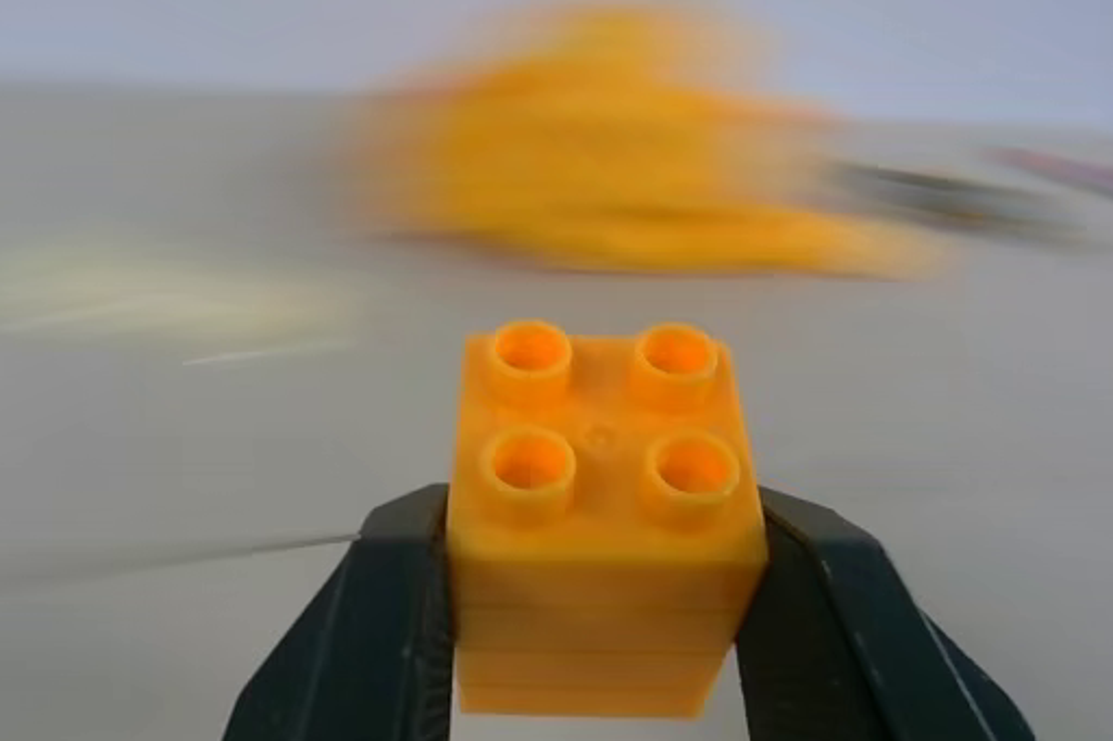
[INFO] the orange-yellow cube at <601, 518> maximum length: 4.5 cm
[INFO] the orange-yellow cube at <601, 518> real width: 3.1 cm
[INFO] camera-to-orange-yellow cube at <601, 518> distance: 8.4 cm
